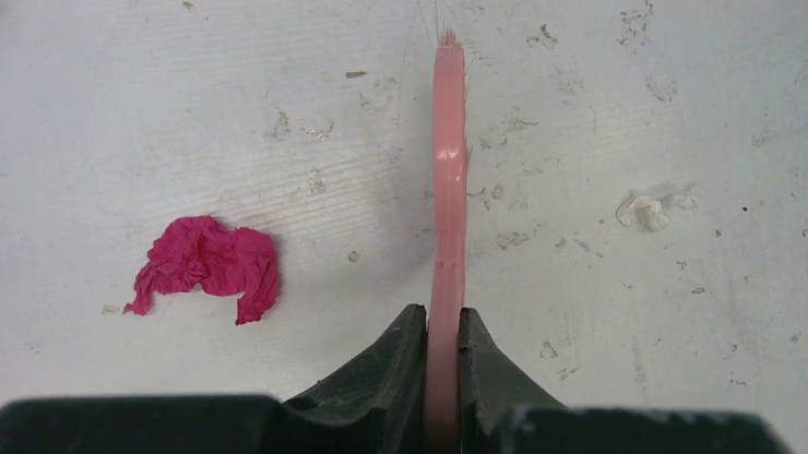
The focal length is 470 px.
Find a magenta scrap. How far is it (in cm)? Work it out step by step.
Location: (205, 267)
Endpoints: (148, 262), (278, 275)
Span in pixels = √((278 - 148)² + (275 - 262)²) = 131 px
Physical span ≈ 7.0 cm
Depth = focal length · physical span / span in pixels = 470 · 7.0 / 131 = 25.1 cm
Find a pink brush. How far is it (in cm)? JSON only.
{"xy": [448, 180], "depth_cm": 15.1}
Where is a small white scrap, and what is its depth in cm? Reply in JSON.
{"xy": [652, 208], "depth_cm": 32.8}
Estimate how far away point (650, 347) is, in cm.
33.6
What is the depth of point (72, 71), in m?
0.252
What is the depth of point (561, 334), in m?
0.321
